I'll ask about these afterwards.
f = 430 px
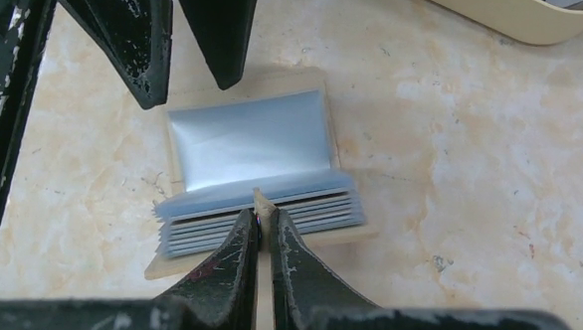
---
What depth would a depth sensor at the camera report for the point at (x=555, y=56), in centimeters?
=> 28.8 centimetres
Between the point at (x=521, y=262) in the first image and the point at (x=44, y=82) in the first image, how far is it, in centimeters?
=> 32.0 centimetres
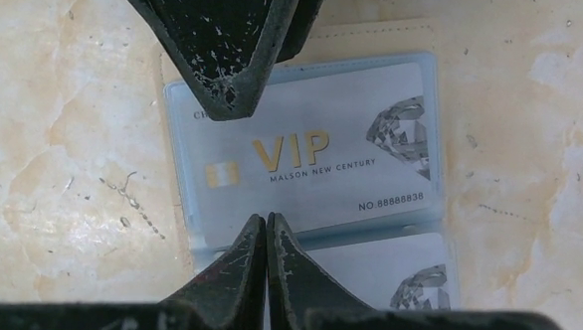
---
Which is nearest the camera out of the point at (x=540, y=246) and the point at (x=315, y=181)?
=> the point at (x=315, y=181)
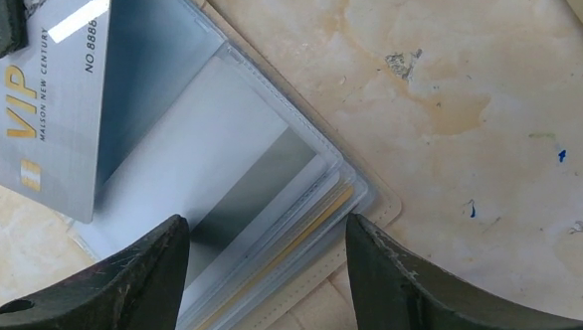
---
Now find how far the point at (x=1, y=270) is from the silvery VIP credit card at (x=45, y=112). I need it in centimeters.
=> 9.5 centimetres
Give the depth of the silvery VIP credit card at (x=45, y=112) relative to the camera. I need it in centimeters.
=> 13.5 centimetres
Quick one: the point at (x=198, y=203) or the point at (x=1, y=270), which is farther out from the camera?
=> the point at (x=1, y=270)
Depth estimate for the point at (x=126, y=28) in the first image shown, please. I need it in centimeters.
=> 16.5 centimetres
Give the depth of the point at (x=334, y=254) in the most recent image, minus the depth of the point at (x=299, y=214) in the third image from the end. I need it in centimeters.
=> -2.6 centimetres
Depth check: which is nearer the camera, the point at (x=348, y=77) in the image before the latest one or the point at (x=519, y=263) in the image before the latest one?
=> the point at (x=348, y=77) in the image before the latest one
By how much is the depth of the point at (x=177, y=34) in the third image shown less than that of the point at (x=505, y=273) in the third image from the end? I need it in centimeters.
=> 10.2 centimetres
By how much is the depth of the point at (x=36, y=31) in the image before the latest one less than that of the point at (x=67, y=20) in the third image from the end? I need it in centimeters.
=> 14.4 centimetres
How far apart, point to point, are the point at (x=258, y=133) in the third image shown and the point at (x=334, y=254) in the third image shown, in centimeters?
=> 5.5 centimetres
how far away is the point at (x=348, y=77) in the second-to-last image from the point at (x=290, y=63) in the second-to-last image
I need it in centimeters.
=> 2.2 centimetres
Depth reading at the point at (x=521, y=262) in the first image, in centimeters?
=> 25.3 centimetres
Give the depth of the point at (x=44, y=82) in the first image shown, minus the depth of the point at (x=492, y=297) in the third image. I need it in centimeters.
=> 19.7 centimetres
